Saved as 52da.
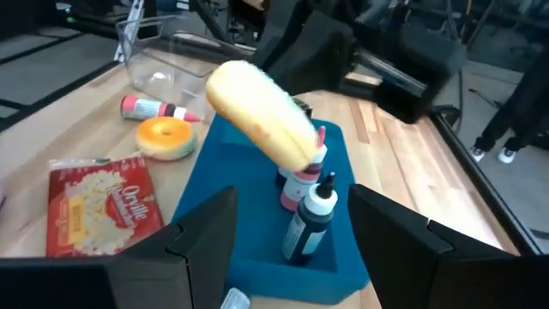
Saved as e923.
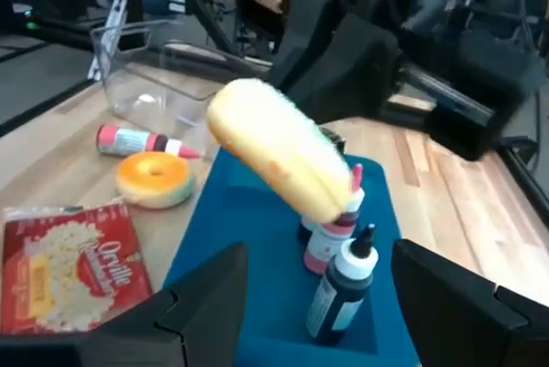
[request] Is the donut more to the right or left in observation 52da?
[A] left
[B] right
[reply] A
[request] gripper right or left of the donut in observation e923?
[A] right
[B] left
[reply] A
